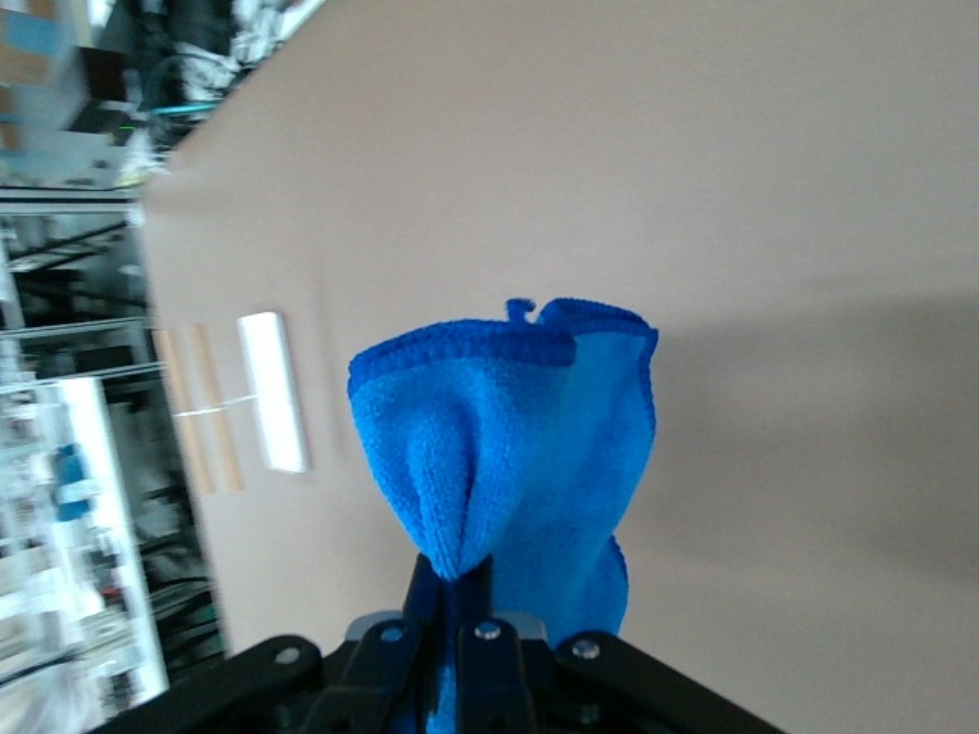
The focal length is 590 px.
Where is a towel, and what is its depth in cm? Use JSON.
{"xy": [508, 431], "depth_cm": 14.0}
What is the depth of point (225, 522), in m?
1.13
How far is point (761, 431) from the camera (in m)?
0.37
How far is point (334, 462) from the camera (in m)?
0.77
